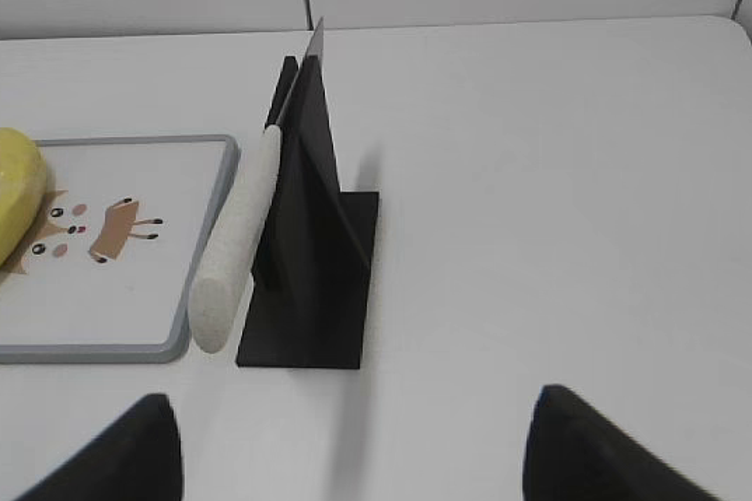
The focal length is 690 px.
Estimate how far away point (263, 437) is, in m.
0.393
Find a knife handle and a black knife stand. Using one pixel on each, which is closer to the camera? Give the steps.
Knife handle: pixel (217, 286), depth ≈ 26.9 cm
Black knife stand: pixel (305, 321), depth ≈ 40.4 cm
Compare the depths: 26.9 < 40.4
Closer: knife handle
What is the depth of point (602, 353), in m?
0.405
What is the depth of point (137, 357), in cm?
43.1
